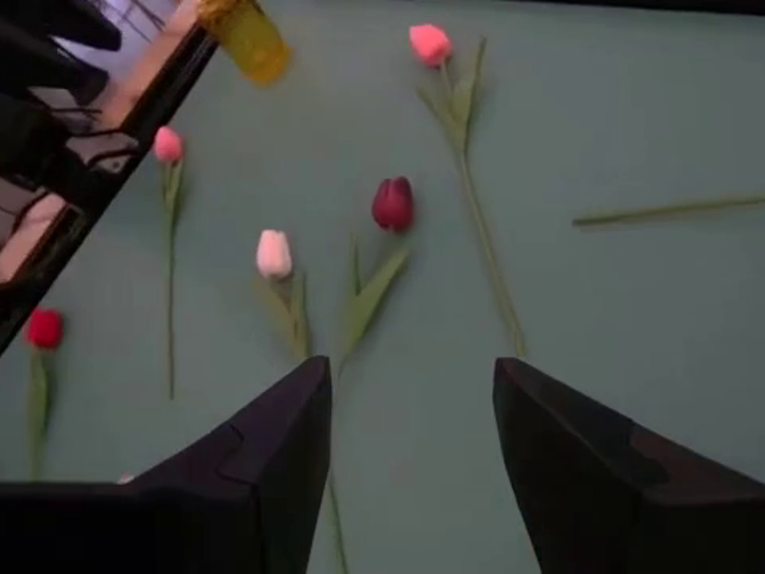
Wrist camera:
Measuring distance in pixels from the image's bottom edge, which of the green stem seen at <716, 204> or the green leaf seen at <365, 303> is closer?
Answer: the green leaf
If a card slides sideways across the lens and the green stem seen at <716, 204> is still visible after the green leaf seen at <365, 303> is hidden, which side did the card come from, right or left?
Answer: left
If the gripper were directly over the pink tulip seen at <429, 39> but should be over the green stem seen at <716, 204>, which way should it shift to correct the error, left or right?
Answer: right
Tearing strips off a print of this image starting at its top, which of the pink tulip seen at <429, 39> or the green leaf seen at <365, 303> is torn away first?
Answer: the pink tulip
